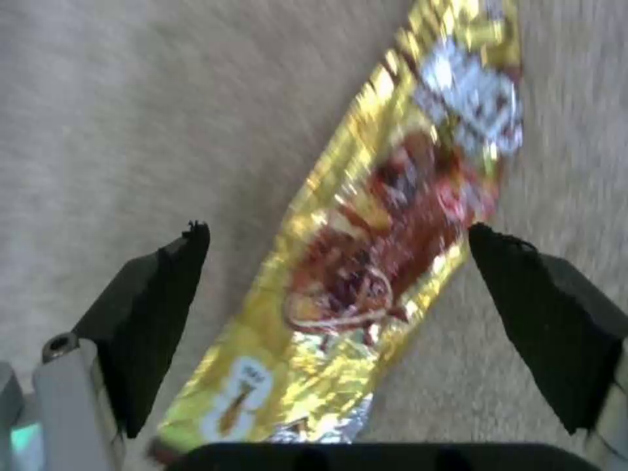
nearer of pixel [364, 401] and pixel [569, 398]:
pixel [569, 398]
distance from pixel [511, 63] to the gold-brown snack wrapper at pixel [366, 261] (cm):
8
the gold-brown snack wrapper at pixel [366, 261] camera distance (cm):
13
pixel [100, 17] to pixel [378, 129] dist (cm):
13
